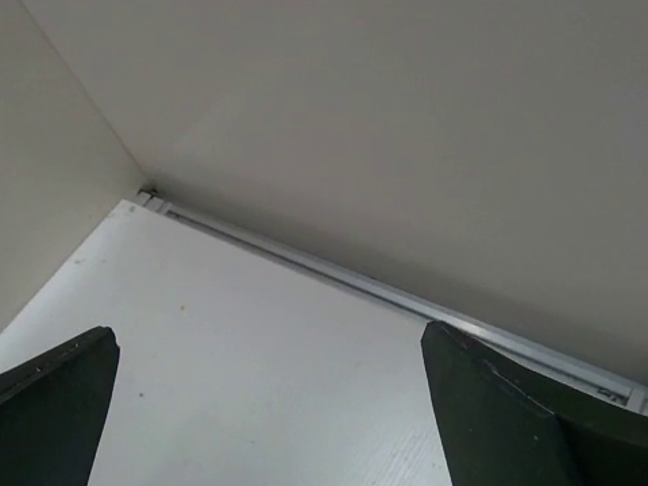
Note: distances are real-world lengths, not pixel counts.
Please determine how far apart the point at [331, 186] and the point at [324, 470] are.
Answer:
25.4 cm
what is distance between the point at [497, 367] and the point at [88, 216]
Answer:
68.9 cm
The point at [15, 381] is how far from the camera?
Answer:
9.7 cm
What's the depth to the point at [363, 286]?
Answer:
56.9 cm
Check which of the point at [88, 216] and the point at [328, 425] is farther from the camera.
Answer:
the point at [88, 216]
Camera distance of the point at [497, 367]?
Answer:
10.7 cm
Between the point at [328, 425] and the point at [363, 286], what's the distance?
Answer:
15.6 cm
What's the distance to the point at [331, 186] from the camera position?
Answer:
50.5 cm
